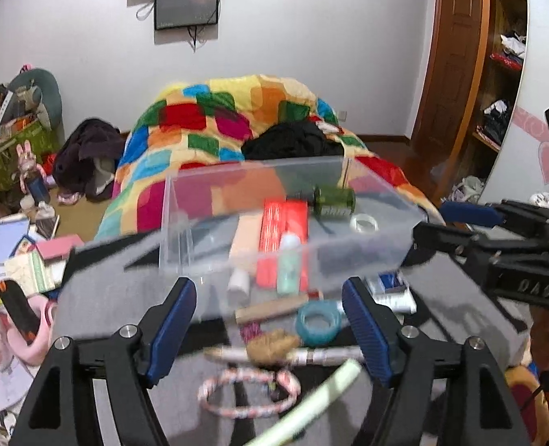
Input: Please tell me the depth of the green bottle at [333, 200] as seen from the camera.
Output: Depth: 12.8 inches.
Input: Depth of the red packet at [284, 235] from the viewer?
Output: The depth is 10.9 inches.
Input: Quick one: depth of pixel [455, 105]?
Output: Pixel [455, 105] sits about 60.3 inches away.
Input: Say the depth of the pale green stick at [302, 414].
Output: The pale green stick at [302, 414] sits about 5.2 inches away.
